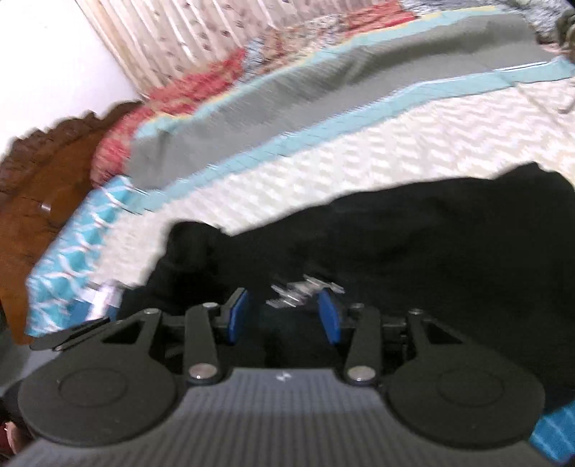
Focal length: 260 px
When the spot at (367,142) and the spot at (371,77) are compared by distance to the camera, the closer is the spot at (367,142).
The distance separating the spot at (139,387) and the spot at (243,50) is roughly 1234 mm.
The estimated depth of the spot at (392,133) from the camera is 355 mm.
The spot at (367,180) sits 316 mm from the camera.
